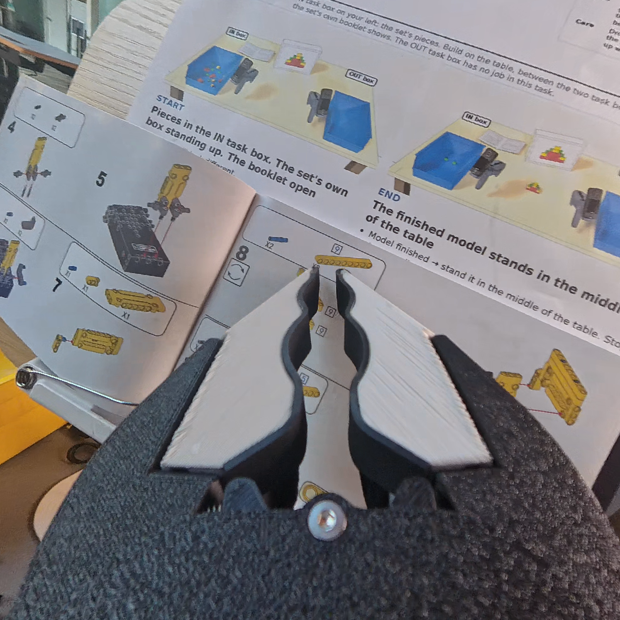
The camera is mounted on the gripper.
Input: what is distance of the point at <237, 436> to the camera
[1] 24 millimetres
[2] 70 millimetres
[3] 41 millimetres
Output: 2
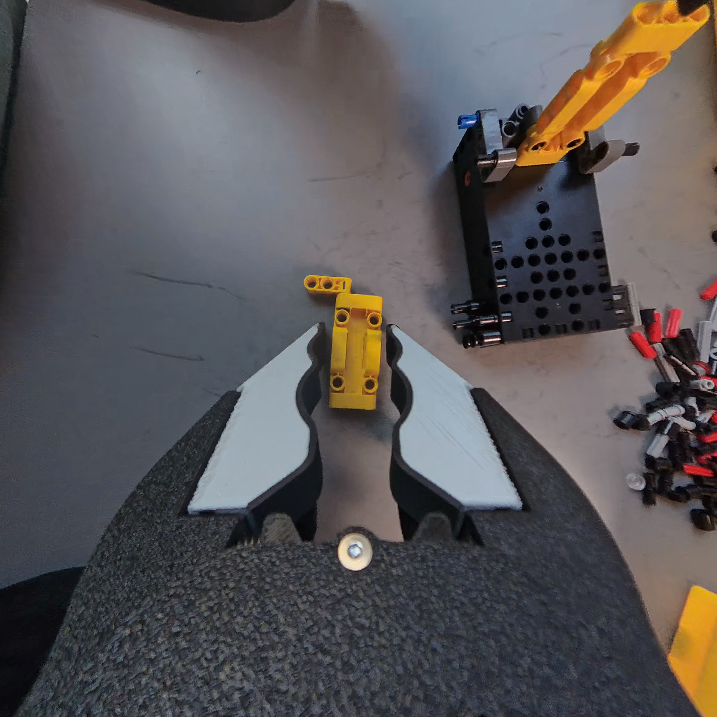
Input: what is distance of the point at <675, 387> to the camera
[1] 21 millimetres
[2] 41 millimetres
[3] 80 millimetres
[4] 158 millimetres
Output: 4
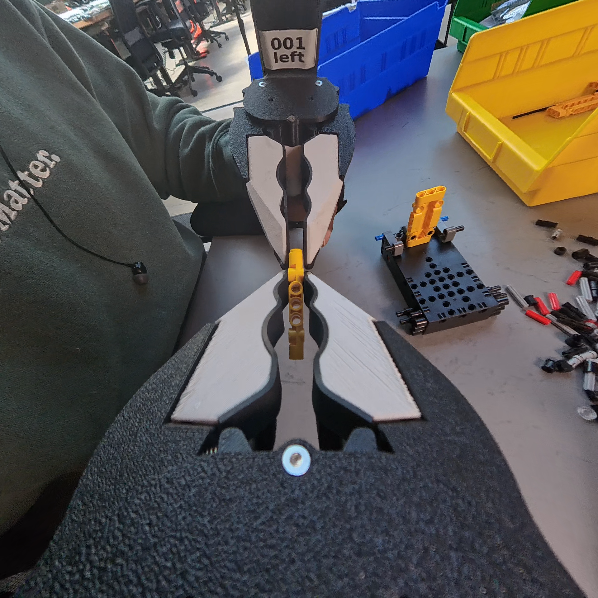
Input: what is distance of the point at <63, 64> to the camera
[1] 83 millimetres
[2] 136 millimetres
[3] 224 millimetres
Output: 3
